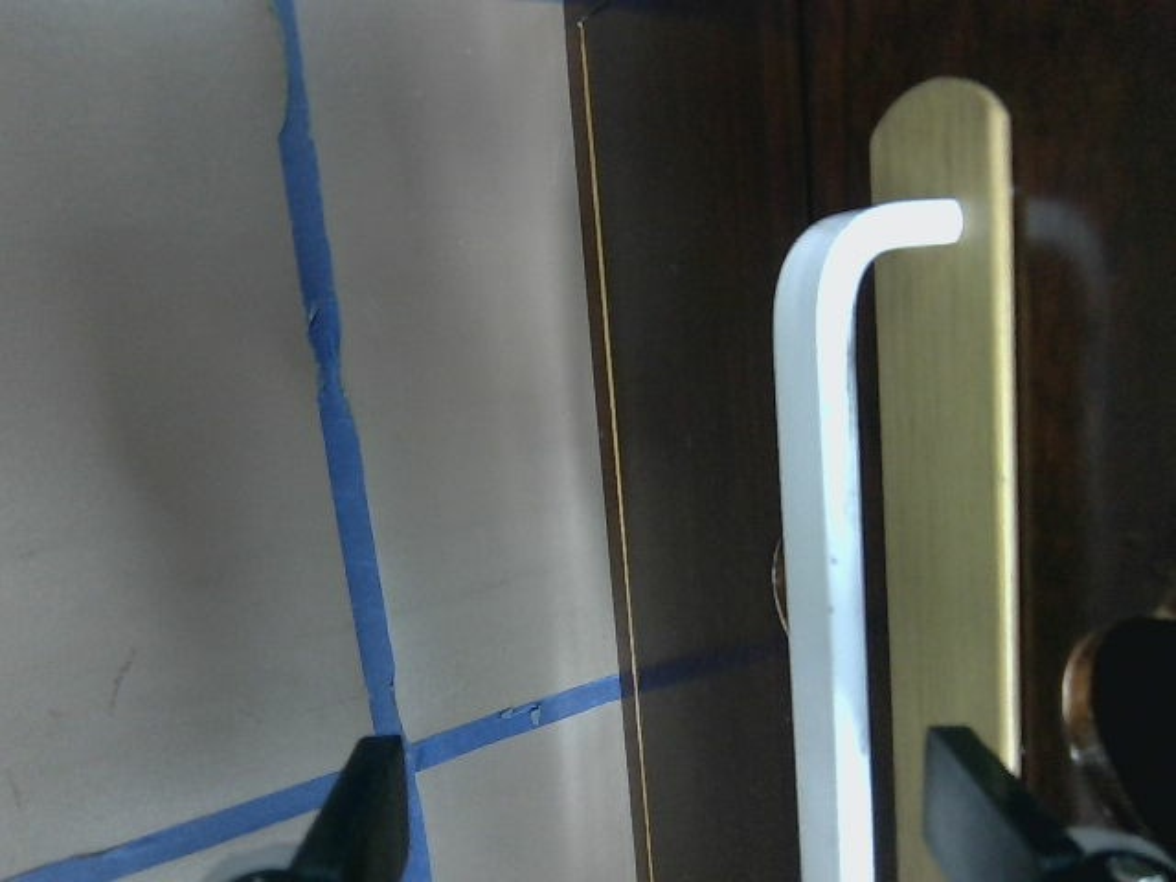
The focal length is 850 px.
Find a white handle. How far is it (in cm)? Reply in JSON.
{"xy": [827, 554], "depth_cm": 14.5}
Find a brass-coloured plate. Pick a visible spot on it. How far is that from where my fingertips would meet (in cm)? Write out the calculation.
Where the fingertips would meet: at (658, 749), depth ~ 16.0 cm
Brass-coloured plate: at (947, 368), depth ~ 15.2 cm
Forward = object depth - fingertip depth = 15.2 - 16.0 = -0.8 cm
Right of the fingertips ~ 5.1 cm
Down from the fingertips ~ -7.1 cm
Distance = sqrt(forward**2 + right**2 + down**2) = sqrt((-0.8)**2 + 5.1**2 + (-7.1)**2) = 8.8 cm
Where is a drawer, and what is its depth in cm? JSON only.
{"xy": [717, 368], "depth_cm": 22.7}
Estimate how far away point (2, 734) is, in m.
0.225
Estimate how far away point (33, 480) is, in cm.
22.3
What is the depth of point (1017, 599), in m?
0.149
